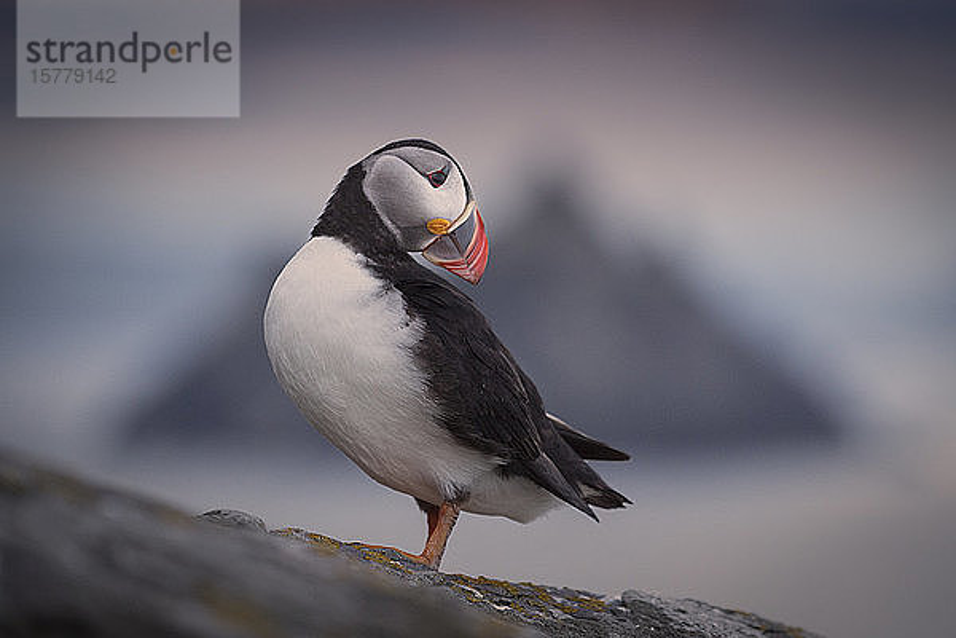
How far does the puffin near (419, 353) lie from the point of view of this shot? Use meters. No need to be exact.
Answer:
About 0.86 meters
